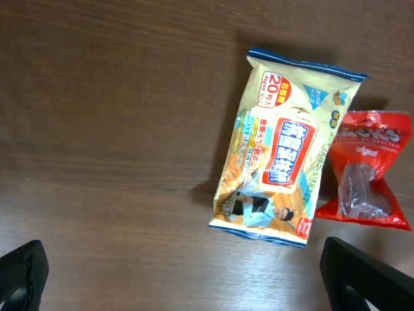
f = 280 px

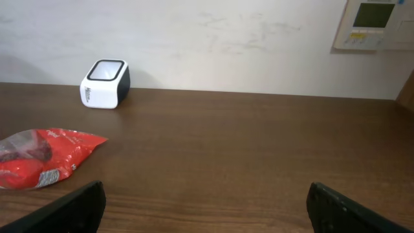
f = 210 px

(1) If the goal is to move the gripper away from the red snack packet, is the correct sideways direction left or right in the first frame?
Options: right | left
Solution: left
